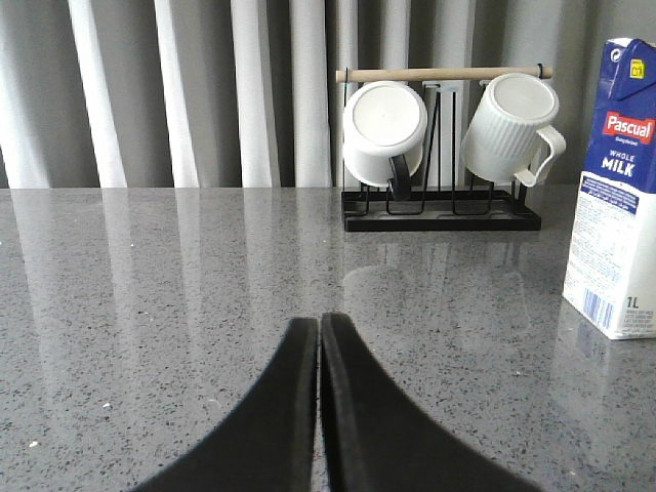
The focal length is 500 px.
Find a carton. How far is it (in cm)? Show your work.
Pixel: (611, 263)
Endpoints: (609, 40), (609, 337)
Size in pixels = 337 - 40 = 297 px
Real size ≈ 20.9 cm
Depth = focal length × real size / size in pixels = 500 × 20.9 / 297 = 35.2 cm
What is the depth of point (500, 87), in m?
0.531
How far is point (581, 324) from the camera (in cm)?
37.8
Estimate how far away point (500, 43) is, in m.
0.730
